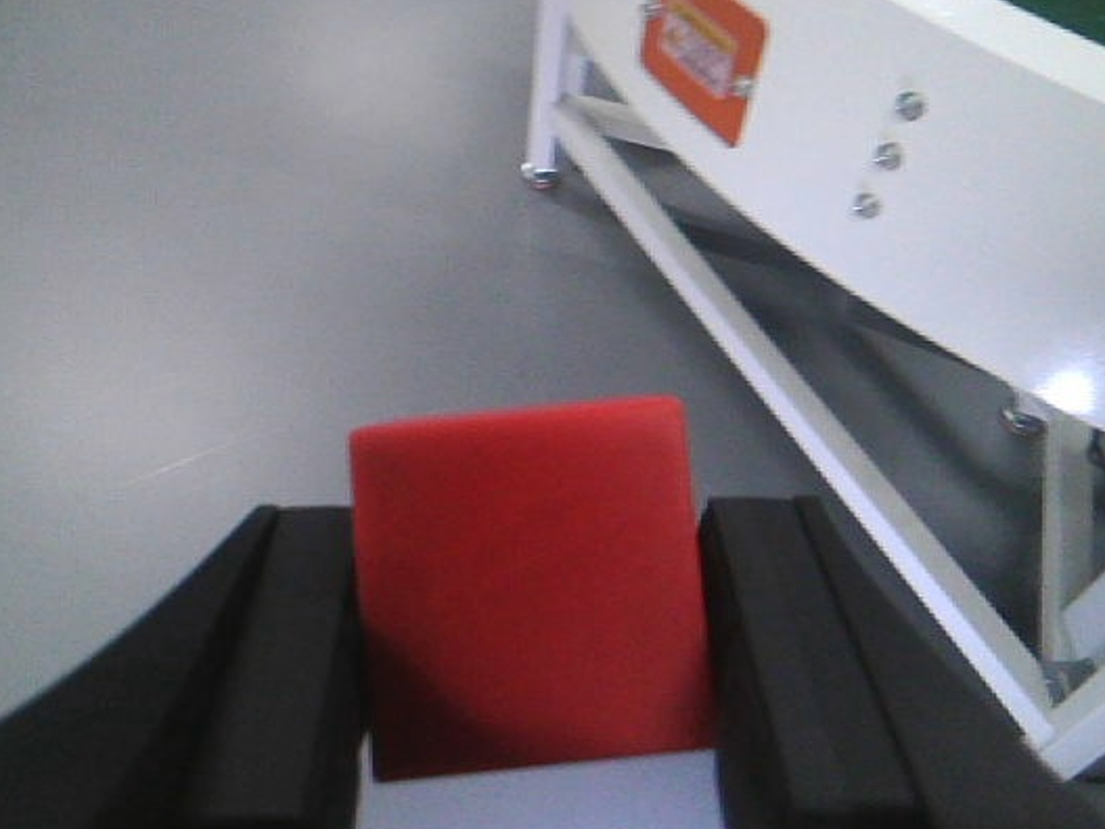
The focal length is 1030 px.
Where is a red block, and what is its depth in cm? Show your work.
Position in the image: (530, 559)
Edge pixels: (512, 411), (547, 763)
Apparent size = √((547 − 512)² + (763 − 411)²) = 354 px
Physical size ≈ 4.0 cm
Depth = focal length × physical size / apparent size = 1030 × 4.0 / 354 = 11.6 cm
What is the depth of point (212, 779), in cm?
8.4
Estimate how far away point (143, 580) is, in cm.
119.8
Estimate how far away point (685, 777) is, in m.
1.171
